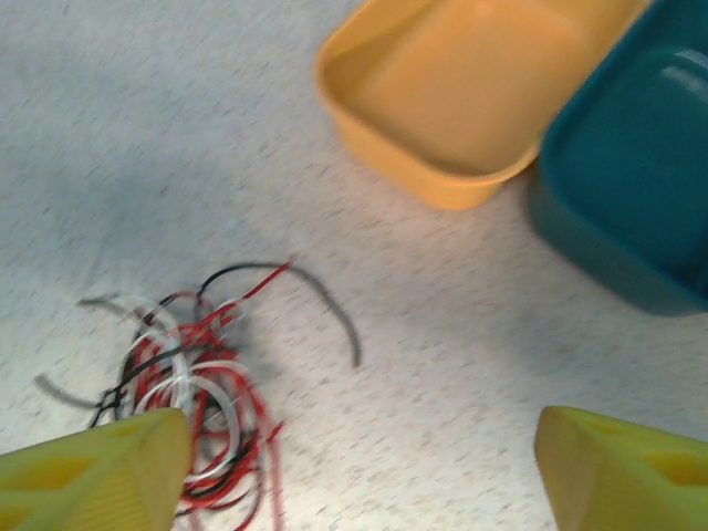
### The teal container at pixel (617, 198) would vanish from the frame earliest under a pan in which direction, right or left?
left

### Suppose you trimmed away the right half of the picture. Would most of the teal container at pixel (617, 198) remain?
no

